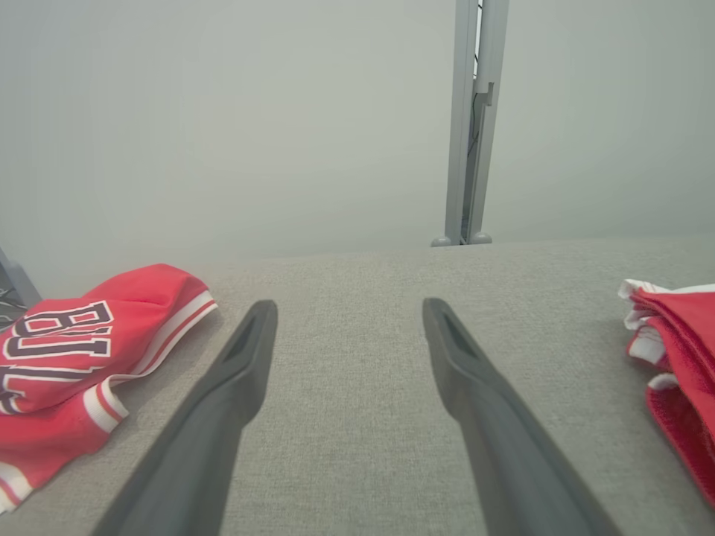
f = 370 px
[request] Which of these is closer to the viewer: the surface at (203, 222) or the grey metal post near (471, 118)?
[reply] grey metal post near (471, 118)
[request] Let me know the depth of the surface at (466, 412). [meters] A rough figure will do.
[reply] 0.07
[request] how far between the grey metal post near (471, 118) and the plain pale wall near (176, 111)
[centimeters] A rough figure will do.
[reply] 49
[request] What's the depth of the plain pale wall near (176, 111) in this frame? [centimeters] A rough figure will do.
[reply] 62
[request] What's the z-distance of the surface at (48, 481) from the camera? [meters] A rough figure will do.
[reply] 0.20
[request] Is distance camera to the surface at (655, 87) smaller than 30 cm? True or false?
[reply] false
